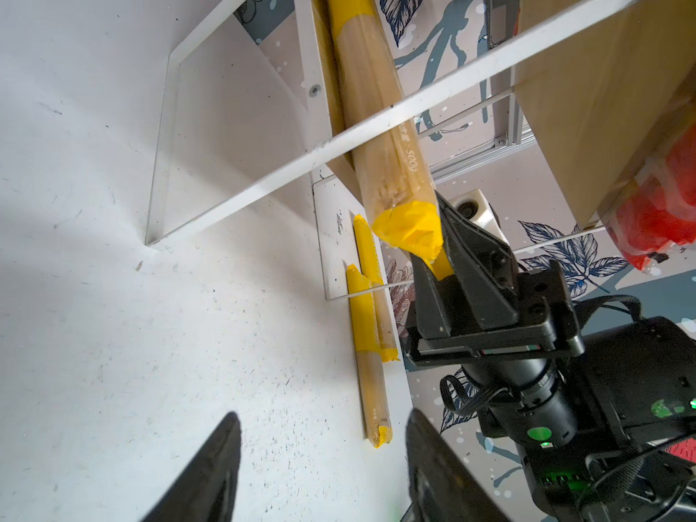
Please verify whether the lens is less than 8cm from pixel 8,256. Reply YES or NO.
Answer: NO
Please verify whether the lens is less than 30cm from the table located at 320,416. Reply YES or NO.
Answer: NO
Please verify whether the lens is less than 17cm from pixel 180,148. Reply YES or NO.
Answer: NO
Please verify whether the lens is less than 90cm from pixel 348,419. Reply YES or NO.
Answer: YES
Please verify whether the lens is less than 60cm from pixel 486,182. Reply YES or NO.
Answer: NO
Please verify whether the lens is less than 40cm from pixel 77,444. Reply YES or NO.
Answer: YES
